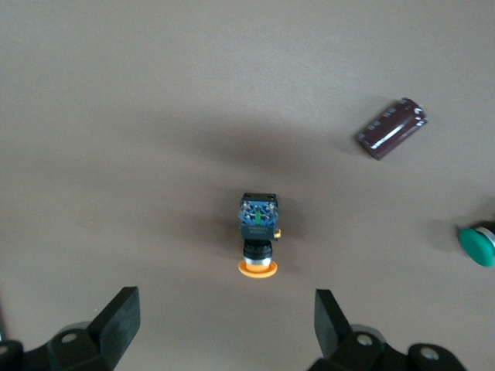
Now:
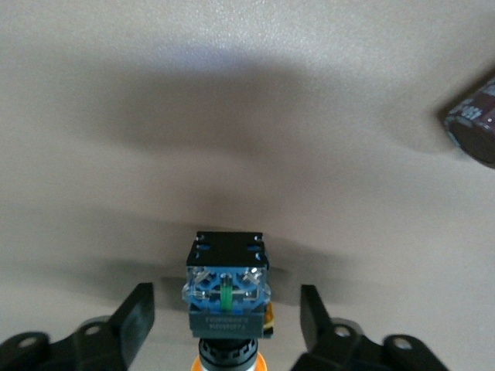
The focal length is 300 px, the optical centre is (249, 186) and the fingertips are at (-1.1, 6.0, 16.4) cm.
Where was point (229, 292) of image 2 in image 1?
[259, 215]
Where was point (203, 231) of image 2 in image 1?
[247, 192]
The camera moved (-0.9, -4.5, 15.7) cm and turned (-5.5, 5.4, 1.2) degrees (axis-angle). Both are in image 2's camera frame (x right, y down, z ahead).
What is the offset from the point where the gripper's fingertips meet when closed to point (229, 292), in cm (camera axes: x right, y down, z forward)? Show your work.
In image 1: (259, 215)
Lens distortion: small
With the camera's turn undone = (259, 215) rotated by (5.5, -5.4, -1.2) degrees = (231, 186)
Parallax in y = 186 - 292 = -106 px
Pixels from centre = 186 - 186 = 0 px
Depth = (focal length · move down - pixels from centre · move ahead) / parallax = (300 · (-4.5) - 0 · 15.7) / (-106) = (-1350 - 0) / (-106) = -1350 / (-106) = 12.7 cm
Right of the camera = (x - centre x) · depth / focal length = (229 - 249) · 12.7 / 300 = -0.8 cm
Down from the camera = (y - centre y) · depth / focal length = (292 - 186) · 12.7 / 300 = 4.5 cm
Offset = (right, down, depth) - fingertips = (-0.8, 4.5, 12.7) - (-1.1, 6.0, 16.4) = (0.3, -1.5, -3.7) cm
Is that point where the fingertips would close? no
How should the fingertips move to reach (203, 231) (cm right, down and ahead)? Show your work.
In image 1: (247, 192)
Lens distortion: small
With the camera's turn undone = (247, 192) rotated by (5.5, -5.4, -1.2) degrees = (218, 163)
Parallax in y = 163 - 231 = -68 px
Pixels from centre = 163 - 186 = -23 px
Depth = (focal length · move down - pixels from centre · move ahead) / parallax = (300 · (-4.5) - (-23) · 15.7) / (-68) = (-1350 - (-361.1)) / (-68) = -988.9 / (-68) = 14.5 cm
Right of the camera = (x - centre x) · depth / focal length = (203 - 249) · 14.5 / 300 = -2.2 cm
Down from the camera = (y - centre y) · depth / focal length = (231 - 186) · 14.5 / 300 = 2.2 cm
Offset = (right, down, depth) - fingertips = (-2.2, 2.2, 14.5) - (-1.1, 6.0, 16.4) = (-1.1, -3.8, -1.9) cm
Is that point where the fingertips would close? no
